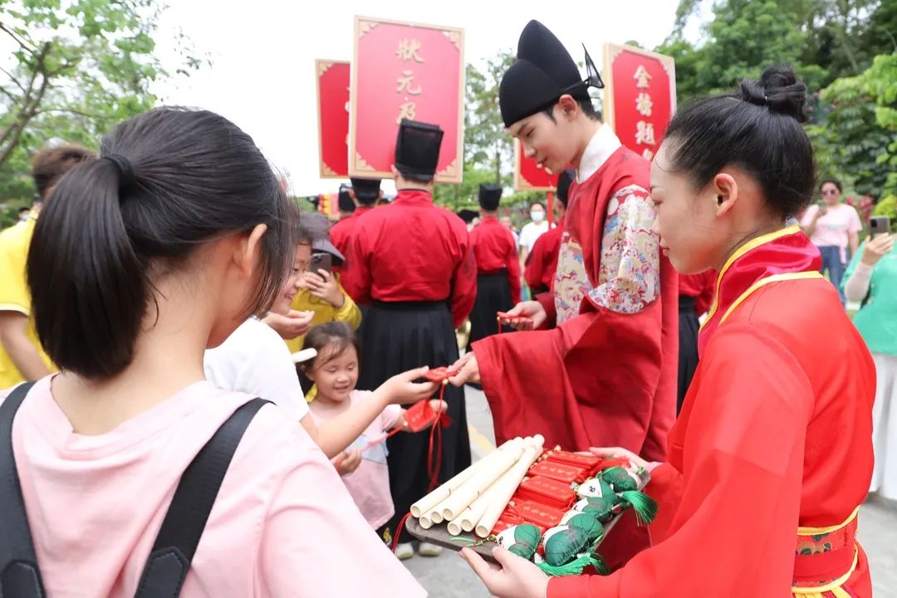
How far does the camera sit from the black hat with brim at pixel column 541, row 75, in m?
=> The depth is 1.656 metres.
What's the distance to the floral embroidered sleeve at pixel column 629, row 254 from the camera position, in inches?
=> About 57.0 inches from the camera.
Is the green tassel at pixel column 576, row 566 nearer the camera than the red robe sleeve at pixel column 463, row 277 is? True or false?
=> True.
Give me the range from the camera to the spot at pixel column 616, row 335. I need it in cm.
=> Its depth is about 149.0 centimetres.
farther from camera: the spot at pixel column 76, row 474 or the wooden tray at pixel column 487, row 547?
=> The wooden tray at pixel column 487, row 547 is the more distant one.
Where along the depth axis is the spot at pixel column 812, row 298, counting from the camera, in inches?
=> Approximately 40.0 inches.
